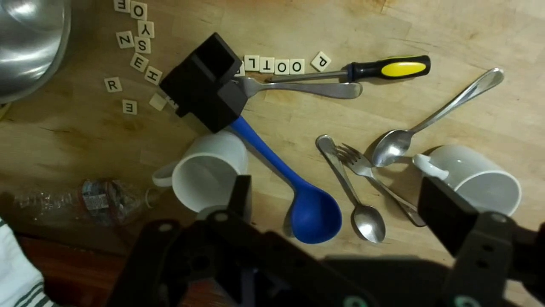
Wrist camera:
Point column 199, row 128 lies at roughly 42.8 cm from the camera.
The distance from the camera to point column 385, row 121 is 42.1 cm.
Looking through the camera, point column 18, row 213 is about 48.0 cm away.
From the viewpoint, point column 106, row 175 is farther than point column 2, row 33 by approximately 10.6 cm.
Seen from the camera, point column 303, row 59 lies at a depth of 38.7 cm.
The real-world distance between point column 2, row 33 and point column 199, row 128 is approximately 24.0 cm.
The depth at point column 100, row 118 is 42.4 cm.
